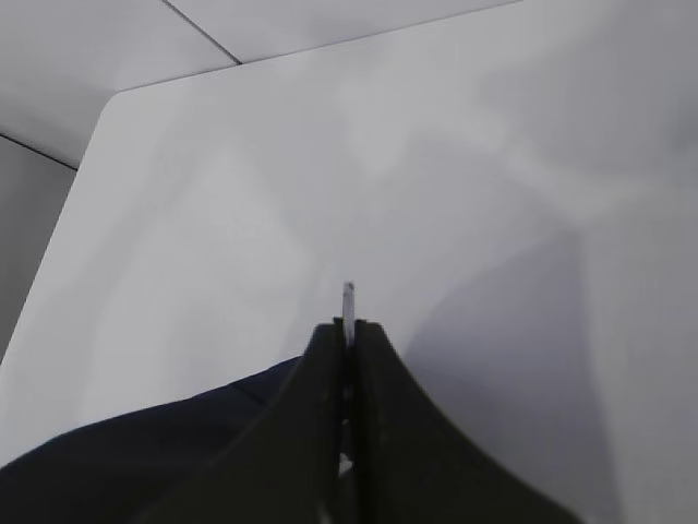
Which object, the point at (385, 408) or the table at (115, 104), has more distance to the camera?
The table at (115, 104)

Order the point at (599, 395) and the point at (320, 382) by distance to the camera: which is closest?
The point at (320, 382)

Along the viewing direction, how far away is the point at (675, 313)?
Around 271mm

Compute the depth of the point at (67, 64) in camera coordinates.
Around 659mm

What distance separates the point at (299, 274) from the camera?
Around 417mm

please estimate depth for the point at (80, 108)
Around 785mm

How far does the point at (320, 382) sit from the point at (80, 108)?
Around 826mm

